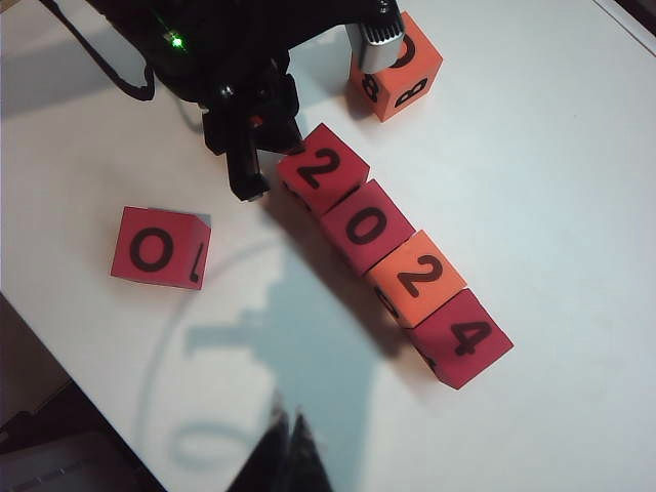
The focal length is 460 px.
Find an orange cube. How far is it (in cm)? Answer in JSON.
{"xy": [391, 89], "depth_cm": 35.3}
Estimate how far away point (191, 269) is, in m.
0.341
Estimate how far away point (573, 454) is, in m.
0.361
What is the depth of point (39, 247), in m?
0.376
